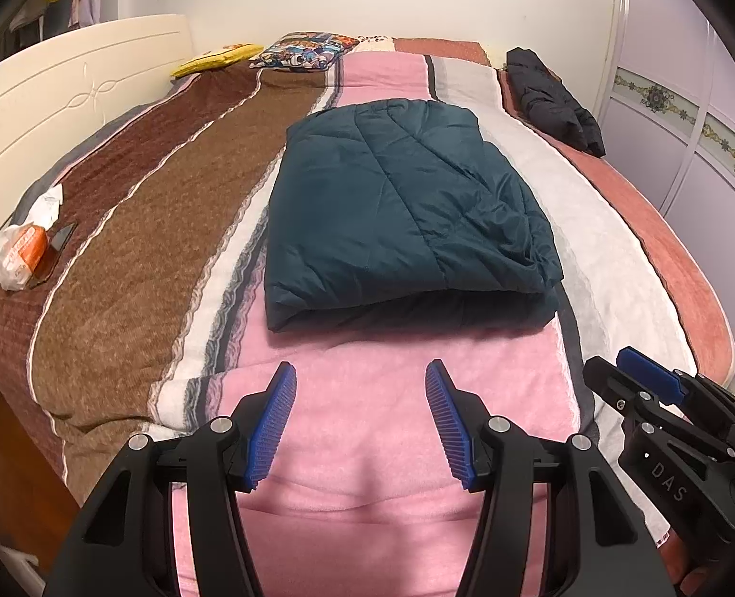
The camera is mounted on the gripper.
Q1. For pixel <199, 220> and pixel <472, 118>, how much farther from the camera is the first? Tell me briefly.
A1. Roughly 2.6 inches.

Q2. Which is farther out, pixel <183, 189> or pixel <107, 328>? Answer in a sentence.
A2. I'd go with pixel <183, 189>.

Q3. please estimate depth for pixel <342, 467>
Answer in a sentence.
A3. That's 7.7 inches.

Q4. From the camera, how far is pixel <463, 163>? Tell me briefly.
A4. Approximately 9.1 inches.

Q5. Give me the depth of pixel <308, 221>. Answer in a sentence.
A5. It's 8.7 inches away.

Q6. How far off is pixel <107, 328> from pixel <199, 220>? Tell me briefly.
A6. Just about 7.4 inches.

